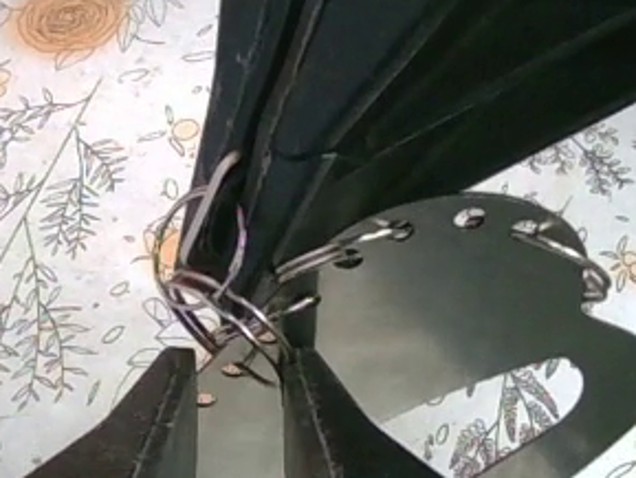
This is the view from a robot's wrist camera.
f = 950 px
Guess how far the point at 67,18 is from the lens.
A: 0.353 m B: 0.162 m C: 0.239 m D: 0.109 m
A
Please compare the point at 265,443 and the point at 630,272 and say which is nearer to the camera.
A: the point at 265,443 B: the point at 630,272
A
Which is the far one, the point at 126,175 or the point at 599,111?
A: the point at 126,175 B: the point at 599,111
A
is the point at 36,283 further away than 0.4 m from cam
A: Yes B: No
B
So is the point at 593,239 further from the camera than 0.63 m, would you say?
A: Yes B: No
B
